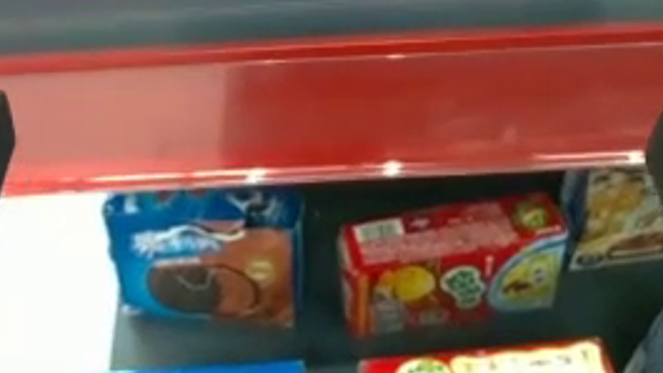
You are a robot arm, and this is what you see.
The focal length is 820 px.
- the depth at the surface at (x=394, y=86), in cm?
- About 22.5 cm
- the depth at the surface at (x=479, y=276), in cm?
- About 59.8 cm
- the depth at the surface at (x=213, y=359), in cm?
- About 60.9 cm
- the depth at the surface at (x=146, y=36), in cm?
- About 22.3 cm
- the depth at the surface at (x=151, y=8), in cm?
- About 22.4 cm
